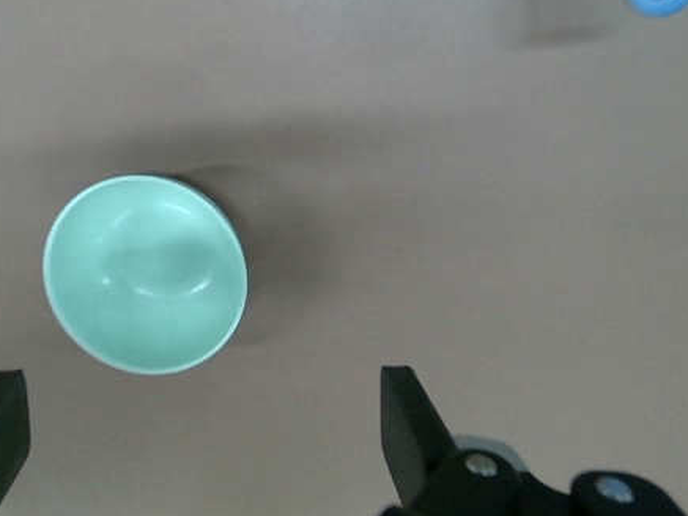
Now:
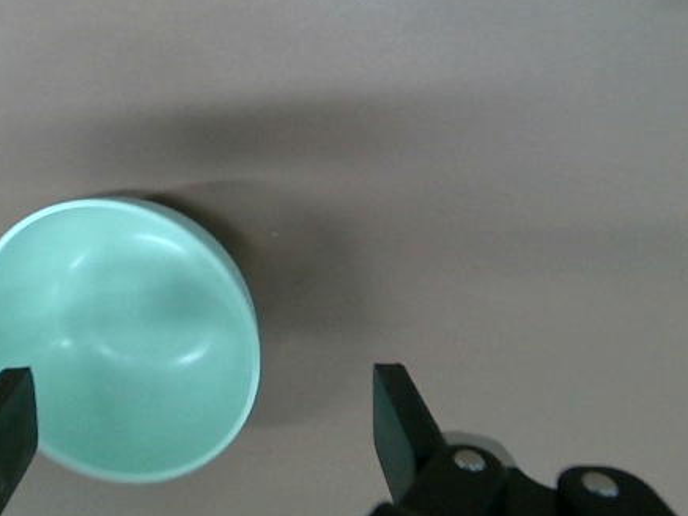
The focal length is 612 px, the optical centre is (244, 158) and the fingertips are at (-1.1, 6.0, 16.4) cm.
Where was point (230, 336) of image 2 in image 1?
[225, 276]
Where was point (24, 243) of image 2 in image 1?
[83, 207]
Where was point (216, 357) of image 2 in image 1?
[213, 290]
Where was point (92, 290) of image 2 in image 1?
[126, 242]
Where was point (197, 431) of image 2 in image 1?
[200, 338]
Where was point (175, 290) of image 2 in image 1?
[187, 243]
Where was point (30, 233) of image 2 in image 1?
[88, 200]
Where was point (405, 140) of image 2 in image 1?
[348, 140]
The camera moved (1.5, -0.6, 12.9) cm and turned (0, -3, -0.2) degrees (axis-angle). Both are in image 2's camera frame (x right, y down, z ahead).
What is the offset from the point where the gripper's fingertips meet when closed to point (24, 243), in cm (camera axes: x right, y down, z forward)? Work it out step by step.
In image 1: (83, 207)
Lens distortion: small
Corrected for the turn = (83, 207) rotated by (0, 3, 0.2) degrees = (117, 206)
Shift in x = 117 − 24 = 93 px
Pixels from centre = 117 − 244 = -127 px
Depth = (focal length × move right − pixels from centre × move ahead) / shift = (612 × 1.5 − (-127) × 12.9) / 93 = (918 − (-1638.3)) / 93 = 2556.3 / 93 = 27.5 cm
Right of the camera = (x − centre x) × depth / focal length = (24 − 244) × 27.5 / 612 = -9.9 cm
Down from the camera = (y − centre y) × depth / focal length = (243 − 158) × 27.5 / 612 = 3.8 cm
Offset = (right, down, depth) − fingertips = (-9.9, 3.8, 27.5) − (-1.1, 6.0, 16.4) = (-8.8, -2.2, 11.1) cm
Is that point where the fingertips would close? no
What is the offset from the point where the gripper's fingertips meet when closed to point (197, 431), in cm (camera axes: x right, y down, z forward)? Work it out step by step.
In image 1: (200, 338)
Lens distortion: small
Corrected for the turn = (200, 338) rotated by (0, 3, 0.2) degrees = (231, 337)
Shift in y = 337 − 431 = -94 px
Pixels from centre = 337 − 158 = 179 px
Depth = (focal length × move down − pixels from centre × move ahead) / shift = (612 × (-0.6) − 179 × 12.9) / (-94) = (-367.2 − 2309.1) / (-94) = -2676.3 / (-94) = 28.5 cm
Right of the camera ≈ -2.2 cm
Down from the camera ≈ 12.9 cm
Offset = (right, down, depth) − fingertips = (-2.2, 12.9, 28.5) − (-1.1, 6.0, 16.4) = (-1.1, 6.9, 12.1) cm
Is that point where the fingertips would close? no
